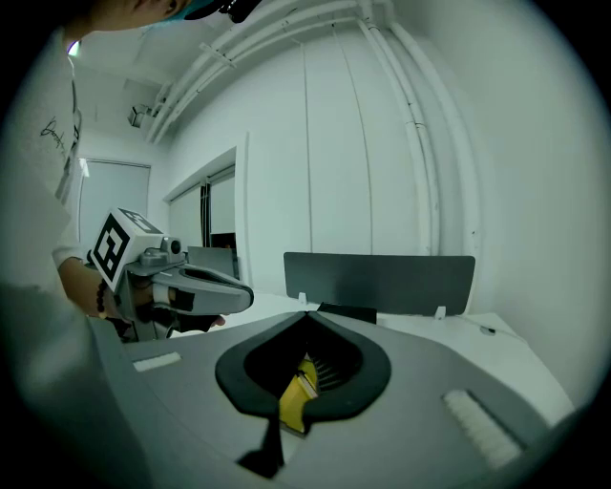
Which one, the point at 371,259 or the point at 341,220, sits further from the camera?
the point at 341,220

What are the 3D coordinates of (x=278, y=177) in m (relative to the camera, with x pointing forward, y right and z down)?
(0.810, -0.172, -0.385)

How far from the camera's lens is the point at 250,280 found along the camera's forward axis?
963 mm

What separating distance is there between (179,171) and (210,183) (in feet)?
2.49

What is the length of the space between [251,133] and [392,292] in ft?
4.26

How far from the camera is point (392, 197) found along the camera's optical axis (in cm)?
57.6

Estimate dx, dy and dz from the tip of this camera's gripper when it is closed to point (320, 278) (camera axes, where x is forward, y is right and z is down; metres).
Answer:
(0.518, 0.065, 0.110)

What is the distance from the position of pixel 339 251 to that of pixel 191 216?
192.8 centimetres

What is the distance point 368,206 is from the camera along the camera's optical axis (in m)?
0.63

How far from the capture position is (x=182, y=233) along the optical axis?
5.714ft

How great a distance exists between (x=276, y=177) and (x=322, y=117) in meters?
0.44

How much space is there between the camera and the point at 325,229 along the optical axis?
723 mm

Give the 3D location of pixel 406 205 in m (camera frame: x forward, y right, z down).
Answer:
(0.556, 0.437, -0.158)

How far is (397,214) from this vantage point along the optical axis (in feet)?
1.89

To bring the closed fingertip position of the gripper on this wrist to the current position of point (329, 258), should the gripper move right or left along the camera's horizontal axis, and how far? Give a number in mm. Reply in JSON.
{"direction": "right", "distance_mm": 101}

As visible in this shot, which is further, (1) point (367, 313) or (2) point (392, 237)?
(2) point (392, 237)

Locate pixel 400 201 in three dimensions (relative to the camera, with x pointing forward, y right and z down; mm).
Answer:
(564, 414, -180)

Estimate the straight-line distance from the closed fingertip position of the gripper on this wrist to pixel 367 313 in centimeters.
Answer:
42.8

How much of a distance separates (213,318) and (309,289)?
21.07 inches

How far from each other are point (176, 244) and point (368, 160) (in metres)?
0.75

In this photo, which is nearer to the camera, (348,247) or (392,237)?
(392,237)

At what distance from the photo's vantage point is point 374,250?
2.073 feet

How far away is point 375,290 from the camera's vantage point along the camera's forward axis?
0.53 meters

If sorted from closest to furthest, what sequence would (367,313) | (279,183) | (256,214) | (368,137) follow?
(367,313)
(368,137)
(279,183)
(256,214)

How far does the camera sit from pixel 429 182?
434 mm

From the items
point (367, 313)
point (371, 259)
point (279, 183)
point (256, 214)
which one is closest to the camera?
point (367, 313)

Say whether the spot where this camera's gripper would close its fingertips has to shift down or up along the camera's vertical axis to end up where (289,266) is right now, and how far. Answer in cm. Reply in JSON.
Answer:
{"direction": "down", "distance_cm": 6.9}
